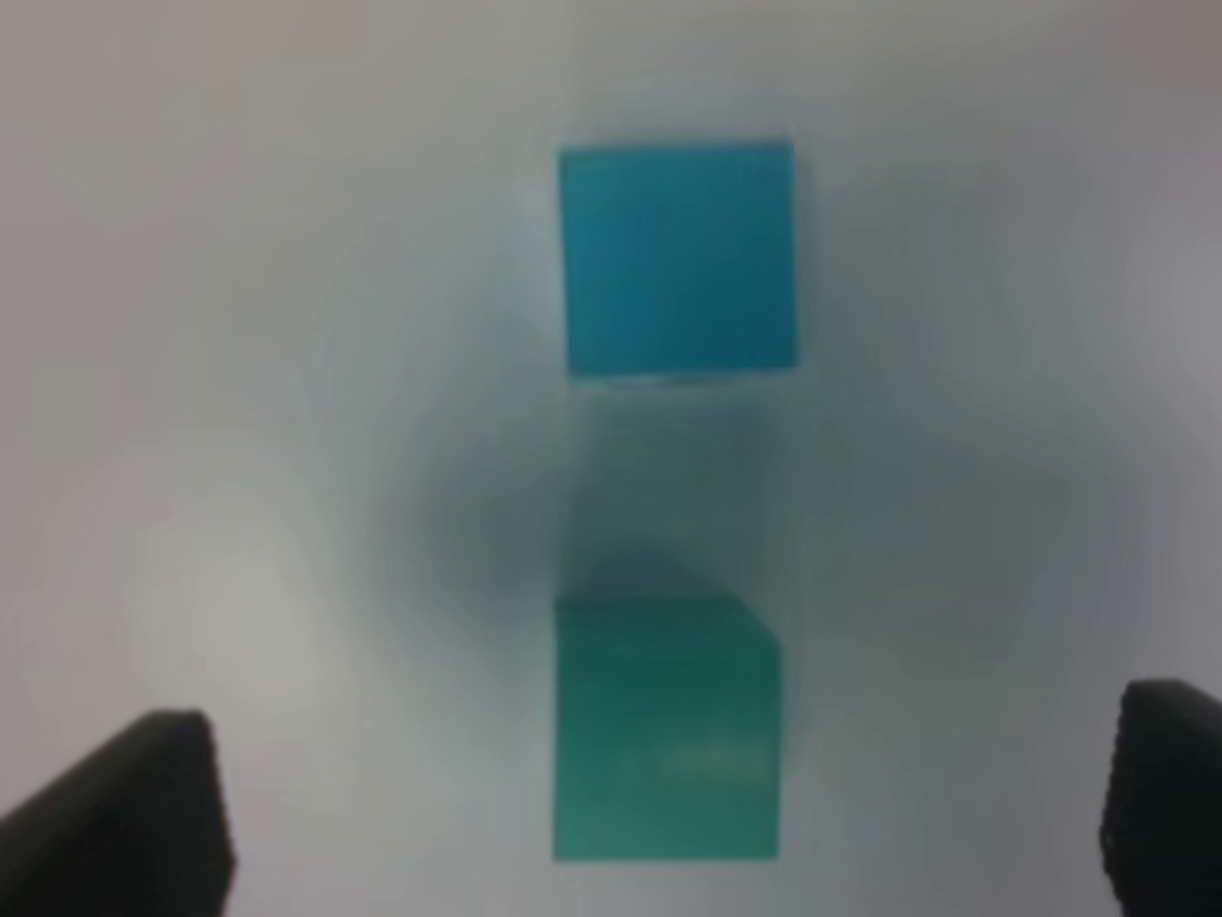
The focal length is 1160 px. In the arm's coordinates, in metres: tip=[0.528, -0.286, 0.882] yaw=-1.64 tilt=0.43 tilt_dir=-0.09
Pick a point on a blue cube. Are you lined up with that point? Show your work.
Blue cube: at (678, 258)
Spot straight below the gripper: (610, 653)
Error right in the picture ≈ 0.011 m
Error up in the picture ≈ 0.064 m
Picture right, in the arm's axes = (cos(yaw), sin(yaw)) = (cos(-1.64), sin(-1.64)) = (-0.069, -0.998)
Picture up, in the arm's axes = (-sin(yaw), cos(yaw)) = (0.998, -0.069)
Move = error right × picture right + error up × picture up = 0.011 × (-0.069, -0.998) + 0.064 × (0.998, -0.069) = (0.063, -0.015) m
New position = tip + move = (0.528, -0.286) + (0.063, -0.015) = (0.591, -0.301) m
Length of the move = √(0.063² + (-0.015)²) = 0.065 m
Lined up (within 0.02 m)? 0.065 ≥ 0.02, so no
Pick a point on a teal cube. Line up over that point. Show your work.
Teal cube: at (665, 725)
Spot straight below the gripper: (610, 653)
Error right in the picture ≈ 0.009 m
Error up in the picture ≈ -0.011 m
Picture right, in the arm's axes = (cos(yaw), sin(yaw)) = (cos(-1.64), sin(-1.64)) = (-0.069, -0.998)
Picture up, in the arm's axes = (-sin(yaw), cos(yaw)) = (0.998, -0.069)
Move = error right × picture right + error up × picture up = 0.009 × (-0.069, -0.998) + (-0.011) × (0.998, -0.069) = (-0.012, -0.008) m
New position = tip + move = (0.528, -0.286) + (-0.012, -0.008) = (0.516, -0.294) m
Length of the move = √((-0.012)² + (-0.008)²) = 0.014 m
Lined up to begin with (within 0.02 m)? 0.014 < 0.02, so yes
